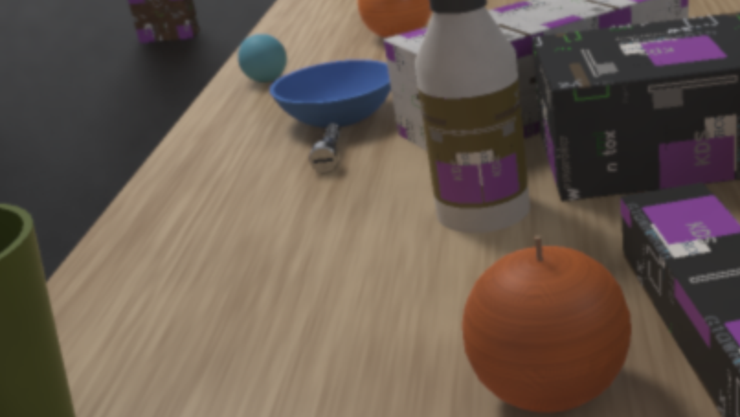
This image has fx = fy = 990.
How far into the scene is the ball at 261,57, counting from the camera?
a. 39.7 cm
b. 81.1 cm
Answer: b
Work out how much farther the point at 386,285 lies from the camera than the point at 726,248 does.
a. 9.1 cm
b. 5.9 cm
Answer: a
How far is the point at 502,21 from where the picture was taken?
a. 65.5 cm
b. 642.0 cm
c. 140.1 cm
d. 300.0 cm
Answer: a
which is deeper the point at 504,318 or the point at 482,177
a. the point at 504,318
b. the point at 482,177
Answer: b
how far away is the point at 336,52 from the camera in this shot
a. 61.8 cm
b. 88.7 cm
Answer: b
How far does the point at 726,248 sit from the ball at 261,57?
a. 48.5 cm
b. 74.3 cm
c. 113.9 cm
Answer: a
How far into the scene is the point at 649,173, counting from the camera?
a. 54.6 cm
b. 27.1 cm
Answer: a
